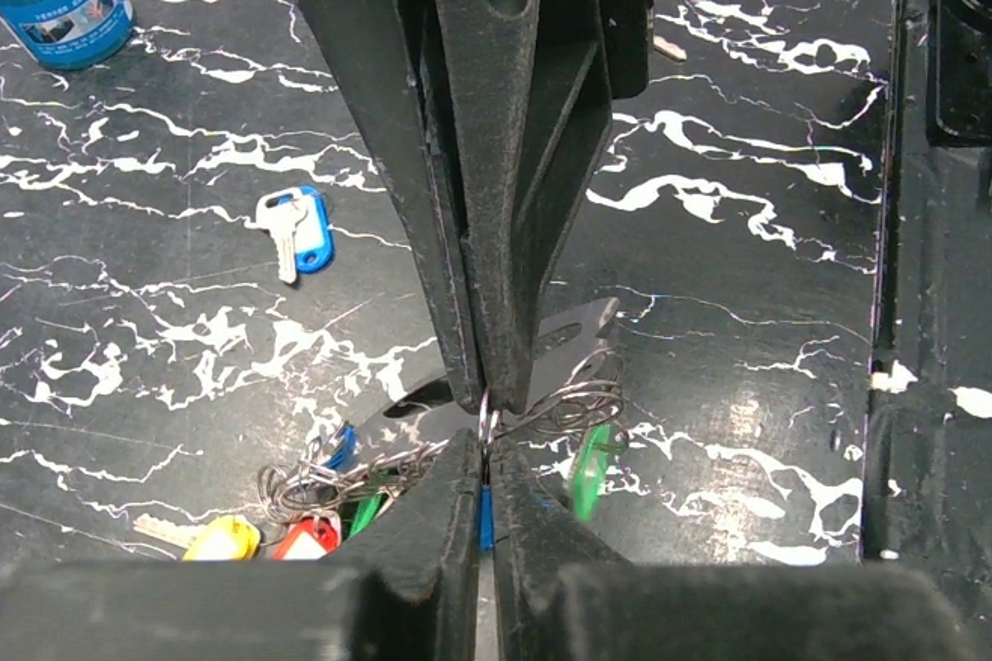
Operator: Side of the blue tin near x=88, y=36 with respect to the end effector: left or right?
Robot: It's left for the blue tin near x=88, y=36.
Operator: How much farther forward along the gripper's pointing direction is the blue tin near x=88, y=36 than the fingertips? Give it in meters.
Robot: 0.287 m forward.
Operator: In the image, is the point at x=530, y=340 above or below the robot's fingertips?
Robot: The point at x=530, y=340 appears above the robot's fingertips in the image.
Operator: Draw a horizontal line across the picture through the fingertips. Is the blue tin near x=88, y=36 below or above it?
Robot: The blue tin near x=88, y=36 appears above the fingertips in the picture.
